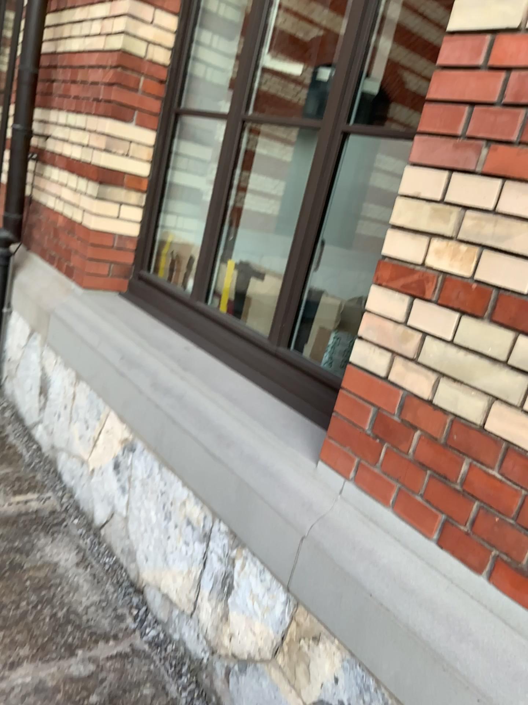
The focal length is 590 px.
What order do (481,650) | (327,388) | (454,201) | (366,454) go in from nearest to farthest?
(481,650) → (454,201) → (366,454) → (327,388)

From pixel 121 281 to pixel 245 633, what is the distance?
1.74 metres

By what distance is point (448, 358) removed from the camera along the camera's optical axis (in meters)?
1.28

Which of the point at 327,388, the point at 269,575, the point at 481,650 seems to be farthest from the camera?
the point at 327,388

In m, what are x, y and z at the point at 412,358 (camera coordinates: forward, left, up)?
(1.36, -0.35, -0.03)

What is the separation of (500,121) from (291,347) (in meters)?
1.10

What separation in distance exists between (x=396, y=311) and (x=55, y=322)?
195 cm

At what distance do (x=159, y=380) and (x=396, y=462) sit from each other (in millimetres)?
1028

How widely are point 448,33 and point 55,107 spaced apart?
2318mm

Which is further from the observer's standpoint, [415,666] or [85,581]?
[85,581]

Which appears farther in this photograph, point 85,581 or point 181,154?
point 181,154

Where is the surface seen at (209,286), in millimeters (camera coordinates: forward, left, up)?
(2564, 236, 255)

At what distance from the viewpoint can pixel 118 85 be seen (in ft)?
8.77

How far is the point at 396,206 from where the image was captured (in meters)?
1.40

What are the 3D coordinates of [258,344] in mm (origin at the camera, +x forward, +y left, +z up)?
(2176, 17, 2)

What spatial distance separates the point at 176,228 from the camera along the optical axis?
3062mm

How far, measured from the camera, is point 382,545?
4.49 feet

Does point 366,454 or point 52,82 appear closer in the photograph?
point 366,454

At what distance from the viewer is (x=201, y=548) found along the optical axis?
1.84 meters

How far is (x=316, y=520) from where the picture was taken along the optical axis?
1.48 meters

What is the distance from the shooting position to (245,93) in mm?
2320

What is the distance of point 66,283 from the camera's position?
3018 millimetres

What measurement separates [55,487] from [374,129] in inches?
79.5
